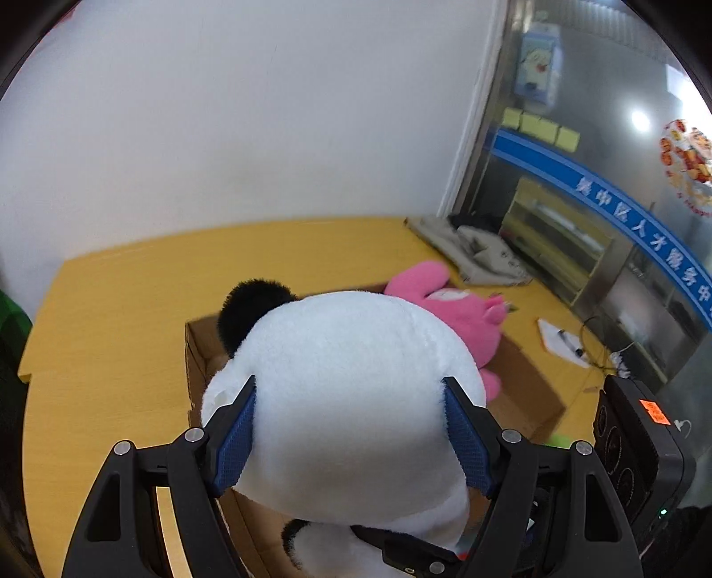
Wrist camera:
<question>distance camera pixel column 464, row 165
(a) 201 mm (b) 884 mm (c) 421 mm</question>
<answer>(b)</answer>
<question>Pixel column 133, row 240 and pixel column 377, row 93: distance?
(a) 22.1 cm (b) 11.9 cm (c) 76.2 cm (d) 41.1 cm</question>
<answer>(c)</answer>
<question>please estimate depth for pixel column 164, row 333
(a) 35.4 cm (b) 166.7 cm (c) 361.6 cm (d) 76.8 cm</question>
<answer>(a)</answer>
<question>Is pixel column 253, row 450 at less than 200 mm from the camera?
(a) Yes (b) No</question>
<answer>(a)</answer>
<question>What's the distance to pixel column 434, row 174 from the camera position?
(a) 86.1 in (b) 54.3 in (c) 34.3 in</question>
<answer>(c)</answer>
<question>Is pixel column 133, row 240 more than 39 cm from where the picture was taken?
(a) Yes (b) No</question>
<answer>(a)</answer>
